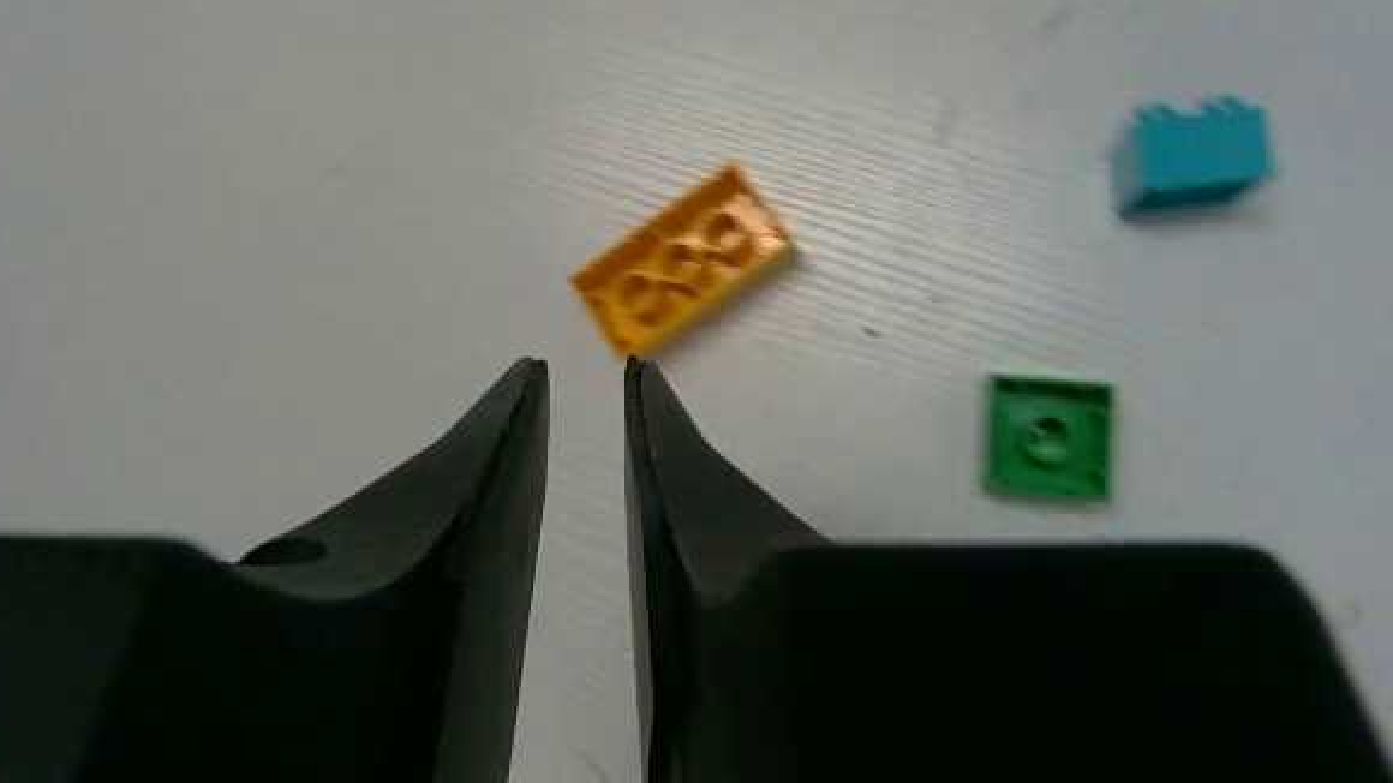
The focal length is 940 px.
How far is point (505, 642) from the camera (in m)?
0.100
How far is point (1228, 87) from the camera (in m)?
0.268
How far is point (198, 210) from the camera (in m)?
0.366
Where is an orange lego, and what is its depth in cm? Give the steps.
Position in the image: (716, 238)
Opposite edges: (599, 321), (767, 205)
Size in pixels = sqrt((767 - 599)^2 + (321 - 205)^2) = 204 px
Actual size: about 6.3 cm
Depth = focal length * actual size / size in pixels = 940 * 6.3 / 204 = 29.0 cm
